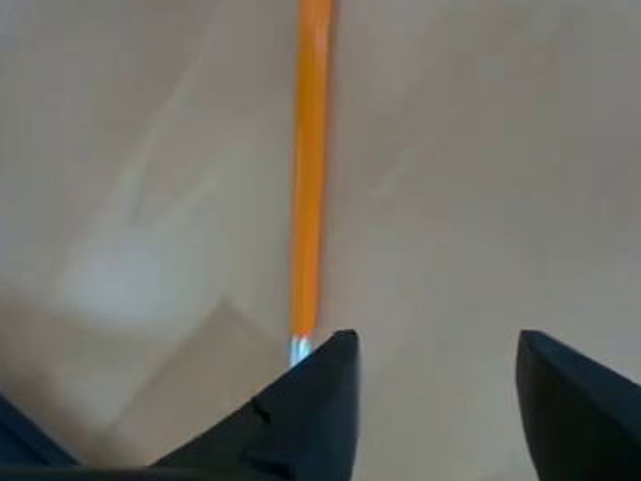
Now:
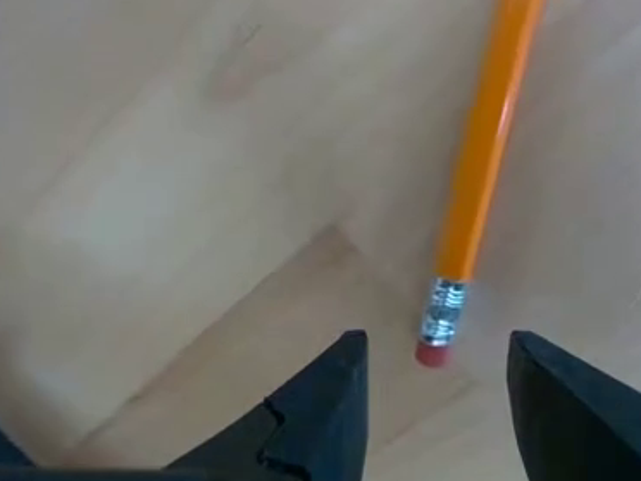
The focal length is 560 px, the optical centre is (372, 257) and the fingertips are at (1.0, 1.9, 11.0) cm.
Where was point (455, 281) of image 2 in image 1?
[303, 338]
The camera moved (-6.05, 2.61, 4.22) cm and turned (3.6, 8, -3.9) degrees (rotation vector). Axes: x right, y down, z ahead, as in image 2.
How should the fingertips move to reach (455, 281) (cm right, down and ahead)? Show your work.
In image 1: (303, 338)
Lens distortion: small
With the camera's turn undone = (303, 338) rotated by (-3.6, -8, 3.9) degrees = (214, 369)
Disparity in x = 214 - 455 = -241 px
Pixels from centre = 214 - 372 = -158 px
Depth = (focal length * move right - pixels from centre * move ahead) / disparity = (560 * (-6.05) - (-158) * 4.22) / (-241) = (-3388 - (-666.76)) / (-241) = -2721.24 / (-241) = 11.3 cm
Right of the camera = (x - centre x) * depth / focal length = (455 - 372) * 11.3 / 560 = 1.7 cm
Down from the camera = (y - centre y) * depth / focal length = (281 - 257) * 11.3 / 560 = 0.5 cm
From the fingertips = (right, down, depth) - fingertips = (1.7, 0.5, 11.3) - (1.0, 1.9, 11.0) = (0.7, -1.4, 0.3) cm
If I closed now, would that point be between the fingertips? maybe
